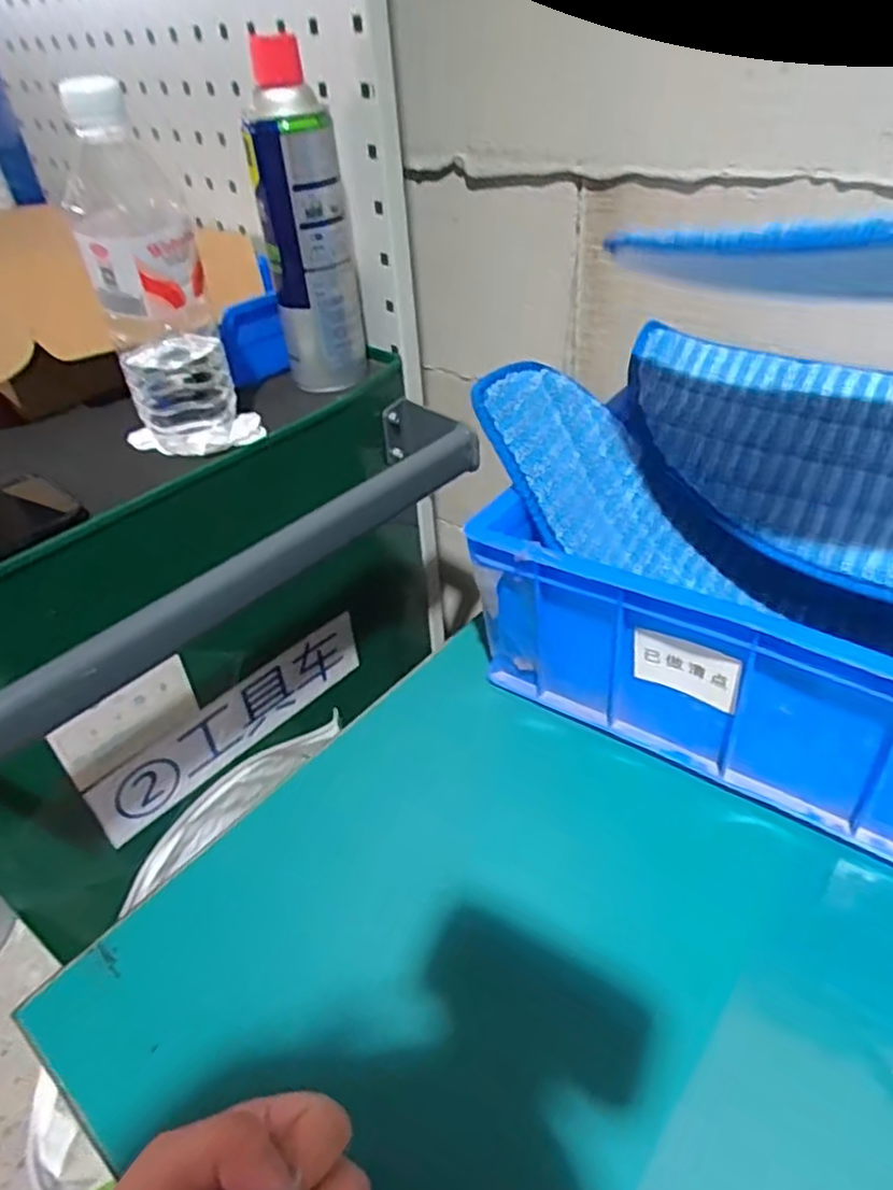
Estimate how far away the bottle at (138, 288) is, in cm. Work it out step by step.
Edge pixels: (78, 77), (213, 454)
Physical size ≈ 26.4 cm
Size in pixels = √((213 - 78)² + (454 - 77)²) = 400 px
Focal length ≈ 730 px
Depth = focal length · physical size / size in pixels = 730 · 26.4 / 400 = 48.2 cm
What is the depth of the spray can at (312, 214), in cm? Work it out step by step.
Edge pixels: (269, 33), (335, 392)
Physical size ≈ 27.9 cm
Size in pixels = √((335 - 269)² + (392 - 33)²) = 365 px
Depth = focal length · physical size / size in pixels = 730 · 27.9 / 365 = 55.8 cm
